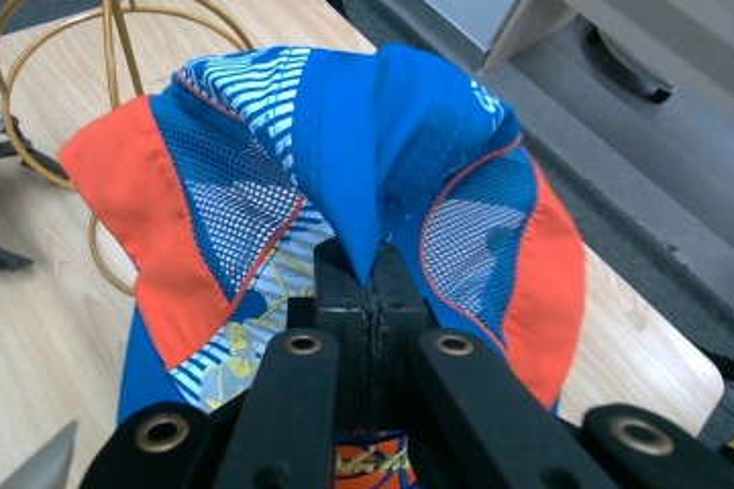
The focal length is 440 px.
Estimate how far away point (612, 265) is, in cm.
127.7
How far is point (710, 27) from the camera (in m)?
1.076
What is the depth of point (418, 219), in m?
0.128
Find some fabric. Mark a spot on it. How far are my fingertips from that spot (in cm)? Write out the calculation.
Where the fingertips would meet: pixel (350, 278), depth ~ 11.2 cm
Fabric: pixel (296, 147), depth ~ 9.9 cm
Forward = object depth - fingertip depth = 9.9 - 11.2 = -1.3 cm
Right of the fingertips ~ -1.3 cm
Down from the fingertips ~ -3.0 cm
Distance = sqrt(forward**2 + right**2 + down**2) = sqrt((-1.3)**2 + (-1.3)**2 + (-3.0)**2) = 3.5 cm
